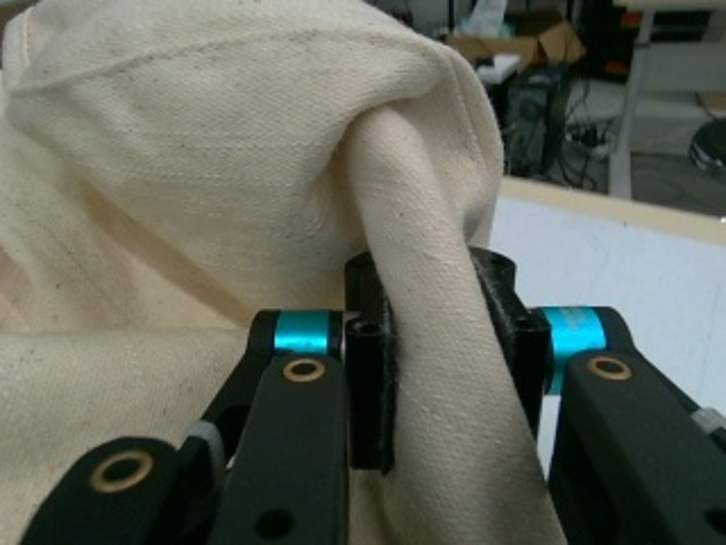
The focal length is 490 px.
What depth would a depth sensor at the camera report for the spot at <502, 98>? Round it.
167 cm
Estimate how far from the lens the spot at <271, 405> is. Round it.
6 cm
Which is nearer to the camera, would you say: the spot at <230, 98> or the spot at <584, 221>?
the spot at <230, 98>
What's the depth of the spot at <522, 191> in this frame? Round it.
47 cm
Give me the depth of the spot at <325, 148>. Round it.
9 cm
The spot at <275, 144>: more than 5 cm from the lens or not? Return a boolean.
true
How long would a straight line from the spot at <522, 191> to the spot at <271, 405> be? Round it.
45 cm
